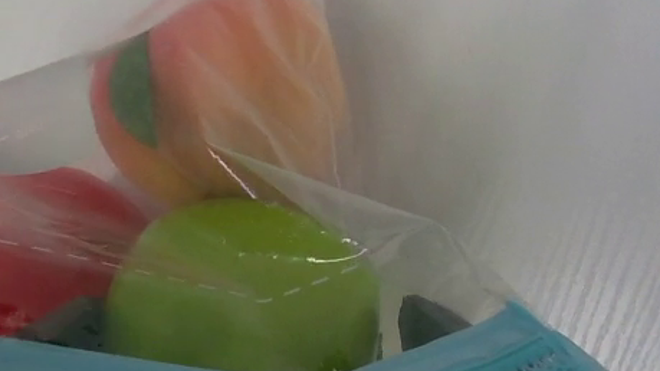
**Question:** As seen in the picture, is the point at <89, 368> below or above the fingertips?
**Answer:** The point at <89, 368> appears below the fingertips in the picture.

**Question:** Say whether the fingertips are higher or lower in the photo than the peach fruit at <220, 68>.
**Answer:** In the photo, the fingertips appear lower than the peach fruit at <220, 68>.

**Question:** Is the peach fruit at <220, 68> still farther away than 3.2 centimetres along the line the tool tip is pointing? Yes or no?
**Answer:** yes

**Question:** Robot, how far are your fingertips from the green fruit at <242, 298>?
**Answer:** The green fruit at <242, 298> is located 2.4 centimetres from the end effector's fingertips.

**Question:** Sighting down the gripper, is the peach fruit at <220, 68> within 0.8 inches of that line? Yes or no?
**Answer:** no

